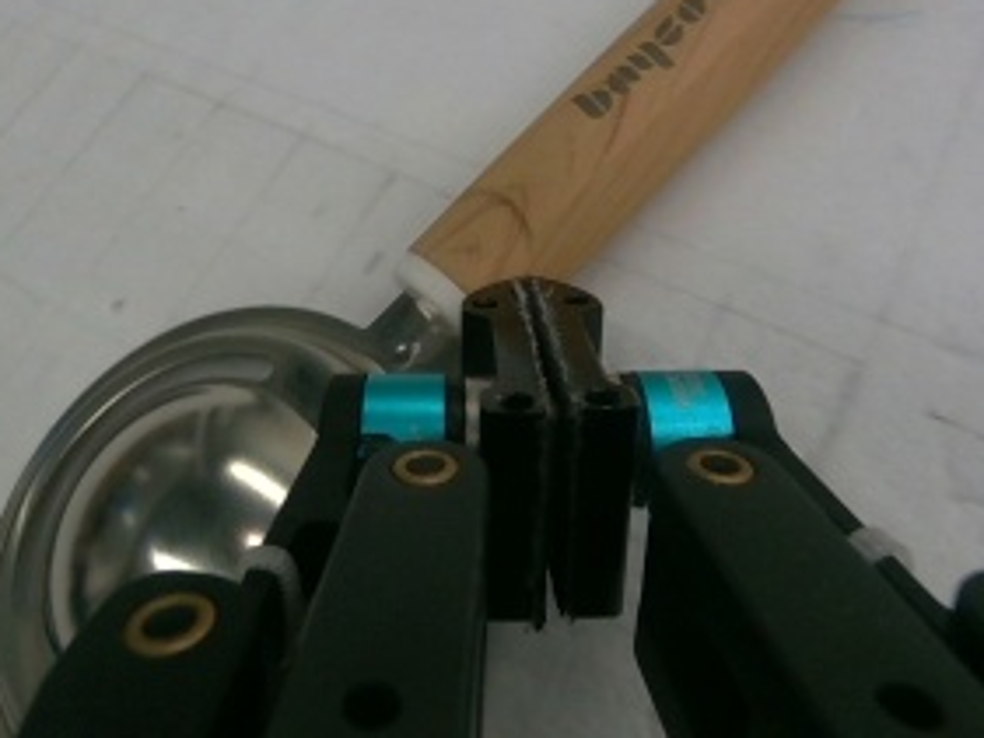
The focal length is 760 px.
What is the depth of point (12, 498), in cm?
11.1
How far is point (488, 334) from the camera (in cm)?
8.8
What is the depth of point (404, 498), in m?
0.063
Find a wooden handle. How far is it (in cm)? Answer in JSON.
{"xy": [660, 92], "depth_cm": 11.4}
